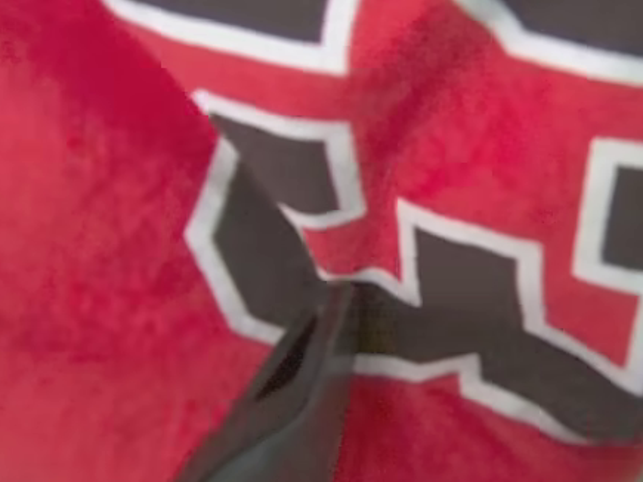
- point (x=229, y=27) camera depth: 0.08 meters.
- depth reading for point (x=631, y=373): 0.08 meters.
- real distance point (x=583, y=340) to point (x=229, y=27): 0.05 meters.
- point (x=525, y=444) camera range: 0.10 meters.
- point (x=583, y=340) depth: 0.08 meters.
- distance point (x=631, y=373) to point (x=525, y=444): 0.02 meters.
- true distance point (x=432, y=327) to point (x=419, y=472): 0.02 meters.
